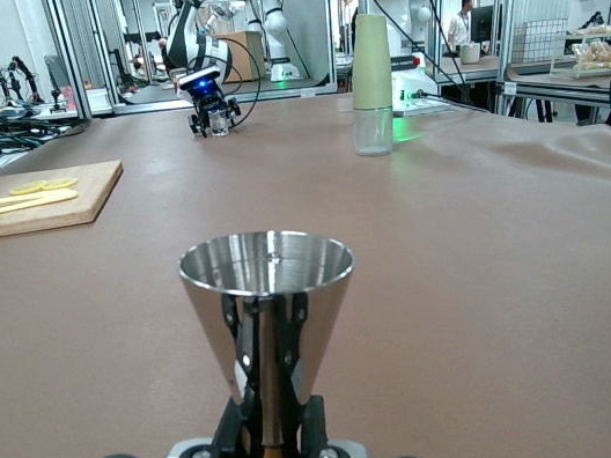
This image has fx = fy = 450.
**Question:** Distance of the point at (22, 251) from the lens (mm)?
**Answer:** The camera is 522 millimetres from the point at (22, 251).

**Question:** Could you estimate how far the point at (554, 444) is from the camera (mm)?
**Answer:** 218 millimetres from the camera.

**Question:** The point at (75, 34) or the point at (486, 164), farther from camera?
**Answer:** The point at (75, 34) is more distant.

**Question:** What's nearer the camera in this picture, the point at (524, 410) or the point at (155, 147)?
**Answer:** The point at (524, 410), by the look of it.

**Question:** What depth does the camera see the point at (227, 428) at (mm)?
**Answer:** Its depth is about 132 millimetres.

